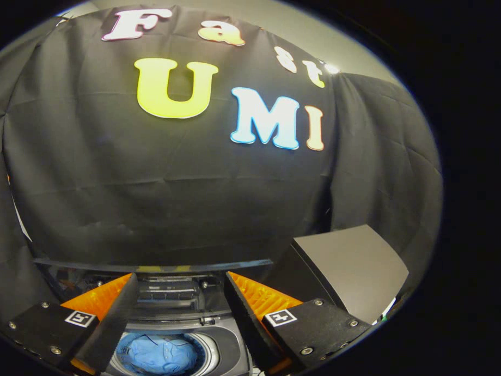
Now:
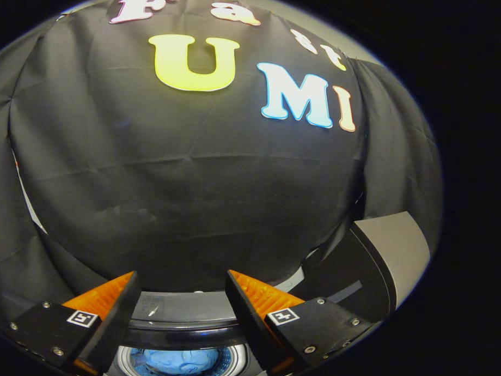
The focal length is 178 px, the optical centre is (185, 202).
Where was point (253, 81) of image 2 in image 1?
[226, 106]
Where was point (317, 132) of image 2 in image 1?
[282, 153]
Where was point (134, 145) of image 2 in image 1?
[116, 168]
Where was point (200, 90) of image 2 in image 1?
[176, 117]
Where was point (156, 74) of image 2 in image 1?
[138, 101]
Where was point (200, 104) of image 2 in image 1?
[175, 132]
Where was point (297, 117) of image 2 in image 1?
[264, 141]
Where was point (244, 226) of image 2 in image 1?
[213, 240]
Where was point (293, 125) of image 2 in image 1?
[260, 148]
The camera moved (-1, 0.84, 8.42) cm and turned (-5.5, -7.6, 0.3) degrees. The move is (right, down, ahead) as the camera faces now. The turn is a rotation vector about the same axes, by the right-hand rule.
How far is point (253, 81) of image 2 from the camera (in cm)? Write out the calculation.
Match in image 1: (226, 106)
Lens distortion: too large to triangulate
Depth ≈ 46.0 cm
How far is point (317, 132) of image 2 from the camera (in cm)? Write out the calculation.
Match in image 1: (282, 153)
Lens distortion: too large to triangulate
Depth ≈ 54.5 cm
